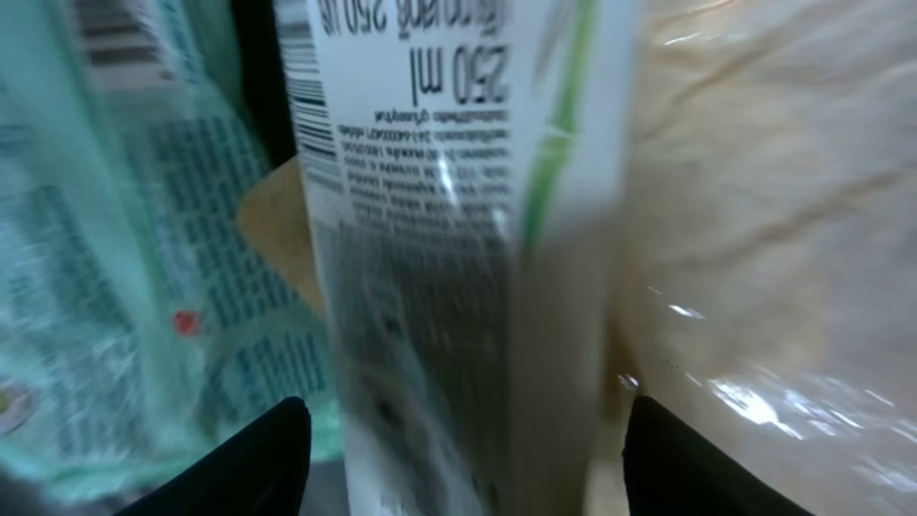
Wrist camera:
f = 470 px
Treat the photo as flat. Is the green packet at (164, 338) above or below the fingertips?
Above.
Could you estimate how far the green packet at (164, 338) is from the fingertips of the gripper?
62 millimetres.
